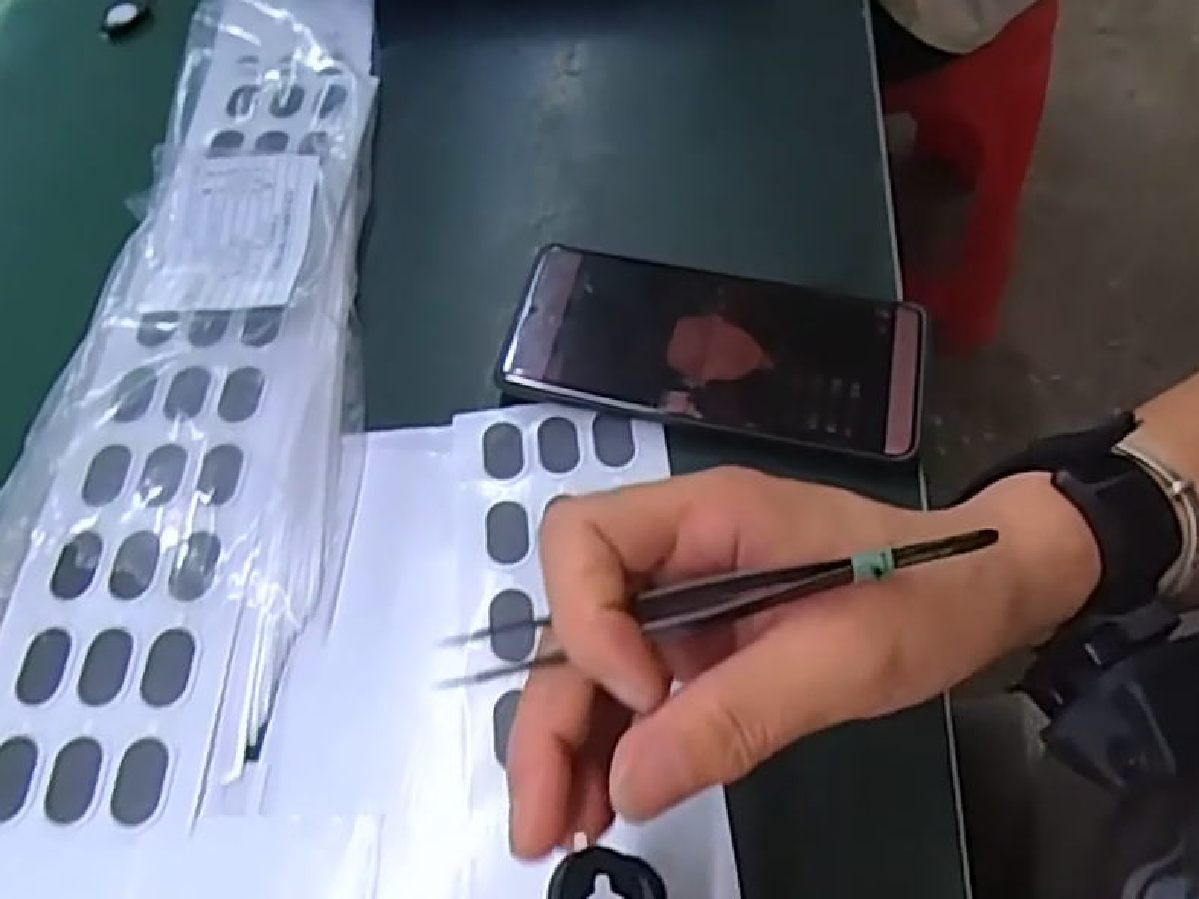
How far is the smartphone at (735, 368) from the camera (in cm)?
38.3
